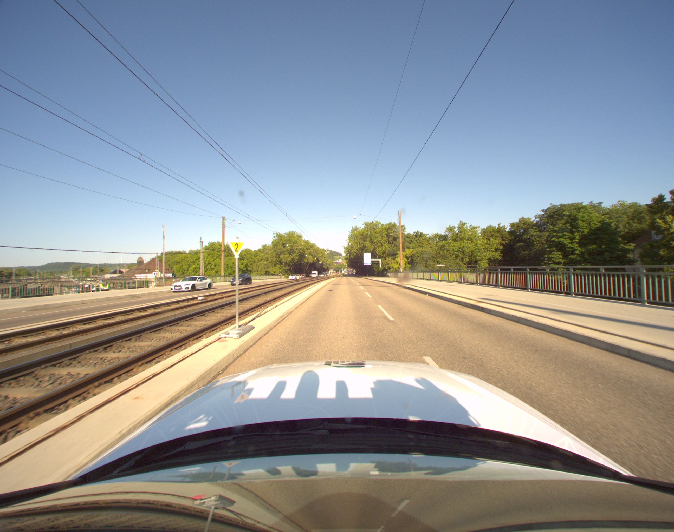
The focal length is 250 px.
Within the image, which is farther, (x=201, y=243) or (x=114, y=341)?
(x=201, y=243)

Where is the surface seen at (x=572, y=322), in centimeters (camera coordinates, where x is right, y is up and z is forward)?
(531, -132, 581)

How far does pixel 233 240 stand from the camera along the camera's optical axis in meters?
5.23

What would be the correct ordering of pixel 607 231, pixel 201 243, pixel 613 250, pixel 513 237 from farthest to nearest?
pixel 201 243 → pixel 513 237 → pixel 613 250 → pixel 607 231

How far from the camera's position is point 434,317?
7.40 m

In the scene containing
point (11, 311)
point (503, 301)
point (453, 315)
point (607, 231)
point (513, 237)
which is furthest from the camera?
point (513, 237)

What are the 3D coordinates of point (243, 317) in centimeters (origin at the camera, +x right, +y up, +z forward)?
(-305, -162, 785)

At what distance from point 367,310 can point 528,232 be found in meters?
51.1

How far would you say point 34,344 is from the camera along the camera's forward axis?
514 cm

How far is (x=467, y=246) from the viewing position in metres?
48.5

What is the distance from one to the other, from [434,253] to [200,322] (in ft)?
153

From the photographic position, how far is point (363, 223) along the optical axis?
239 feet

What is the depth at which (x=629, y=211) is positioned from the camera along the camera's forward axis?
1695 inches

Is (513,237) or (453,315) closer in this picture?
(453,315)

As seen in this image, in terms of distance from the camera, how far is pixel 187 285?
22.4 m

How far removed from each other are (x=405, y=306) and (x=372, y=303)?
1.54 m

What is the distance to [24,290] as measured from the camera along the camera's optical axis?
16.0 meters

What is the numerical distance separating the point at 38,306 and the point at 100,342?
1364 centimetres

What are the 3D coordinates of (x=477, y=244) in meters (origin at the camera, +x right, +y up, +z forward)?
(28.26, 4.07, 52.53)

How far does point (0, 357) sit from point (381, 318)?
7901 mm

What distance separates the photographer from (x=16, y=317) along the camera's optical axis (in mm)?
10390

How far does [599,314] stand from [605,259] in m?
34.5

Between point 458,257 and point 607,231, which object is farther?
point 458,257
